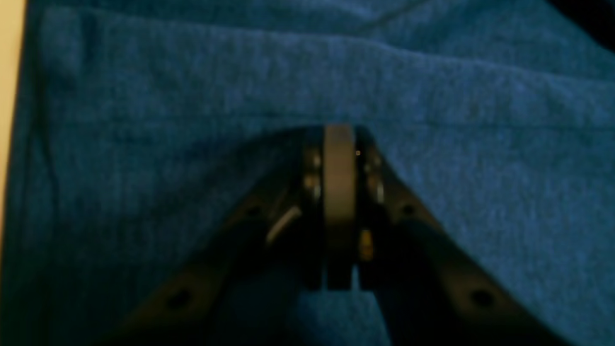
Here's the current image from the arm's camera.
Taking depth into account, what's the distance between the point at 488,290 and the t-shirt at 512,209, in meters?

0.076

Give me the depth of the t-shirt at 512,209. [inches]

5.0

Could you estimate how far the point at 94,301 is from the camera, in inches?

4.7

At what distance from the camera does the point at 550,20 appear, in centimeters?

14.3

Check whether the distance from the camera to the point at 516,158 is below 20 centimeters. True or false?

True

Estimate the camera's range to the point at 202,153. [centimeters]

12.1

